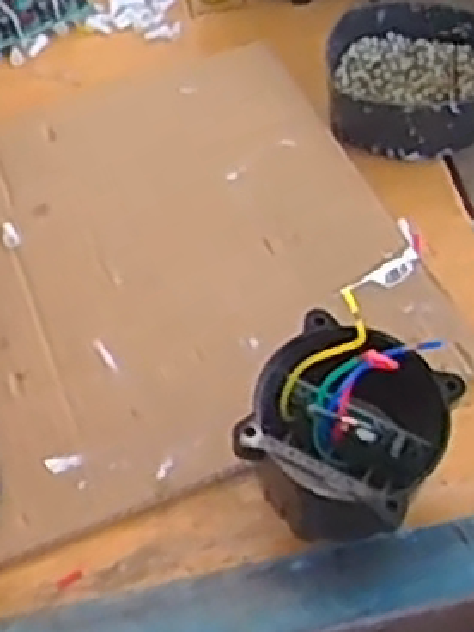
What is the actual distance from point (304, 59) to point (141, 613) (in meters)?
0.439

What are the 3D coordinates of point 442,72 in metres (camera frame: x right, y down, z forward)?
(0.149, -0.177, 0.771)

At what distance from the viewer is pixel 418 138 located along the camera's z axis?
0.725 meters

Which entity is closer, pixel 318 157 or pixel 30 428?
pixel 30 428

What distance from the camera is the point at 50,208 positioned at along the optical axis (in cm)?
72.6

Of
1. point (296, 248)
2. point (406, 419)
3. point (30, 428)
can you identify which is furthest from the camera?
point (296, 248)

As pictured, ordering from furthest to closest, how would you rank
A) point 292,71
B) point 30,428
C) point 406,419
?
point 292,71
point 30,428
point 406,419

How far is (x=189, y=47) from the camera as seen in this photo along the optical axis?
0.843 metres

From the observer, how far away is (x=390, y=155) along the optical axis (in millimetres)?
739

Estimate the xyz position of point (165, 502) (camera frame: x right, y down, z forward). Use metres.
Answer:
(-0.037, 0.098, 0.587)

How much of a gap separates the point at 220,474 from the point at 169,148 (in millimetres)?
266

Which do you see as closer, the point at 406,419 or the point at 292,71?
the point at 406,419

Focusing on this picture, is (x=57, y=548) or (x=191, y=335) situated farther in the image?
(x=191, y=335)

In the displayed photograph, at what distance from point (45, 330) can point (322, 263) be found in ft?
0.566

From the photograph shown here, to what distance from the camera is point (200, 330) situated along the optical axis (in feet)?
2.131

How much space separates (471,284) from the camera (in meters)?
0.669

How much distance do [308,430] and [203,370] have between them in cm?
8.8

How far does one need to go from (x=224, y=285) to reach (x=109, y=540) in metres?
0.171

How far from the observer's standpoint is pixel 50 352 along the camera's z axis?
65.2 centimetres

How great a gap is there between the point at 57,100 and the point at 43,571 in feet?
1.238

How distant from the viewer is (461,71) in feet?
2.514

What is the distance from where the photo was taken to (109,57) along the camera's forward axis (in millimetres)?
847

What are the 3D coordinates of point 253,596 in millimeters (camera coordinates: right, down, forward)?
(9, 139, 551)
